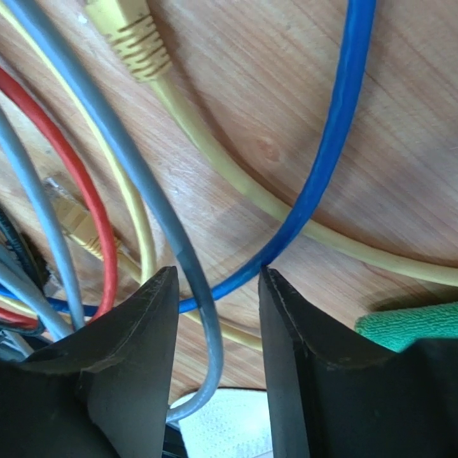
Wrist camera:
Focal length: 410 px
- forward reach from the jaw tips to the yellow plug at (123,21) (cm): 1.9
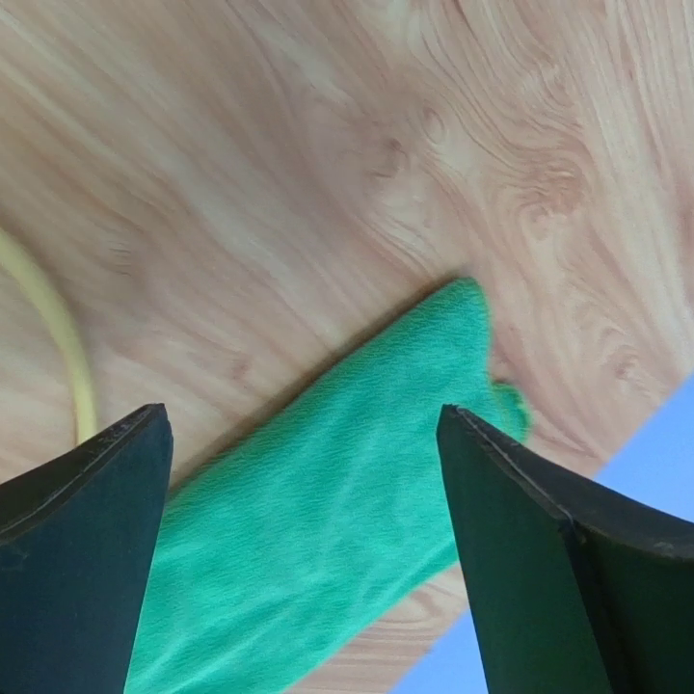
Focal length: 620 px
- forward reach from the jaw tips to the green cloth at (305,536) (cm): 1.4
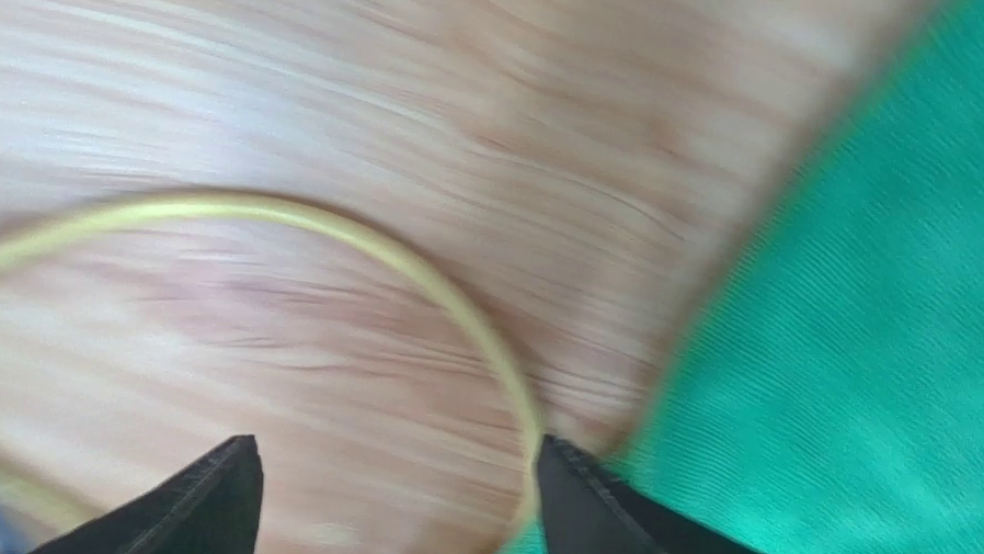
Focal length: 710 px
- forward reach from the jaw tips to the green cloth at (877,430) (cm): 2.0
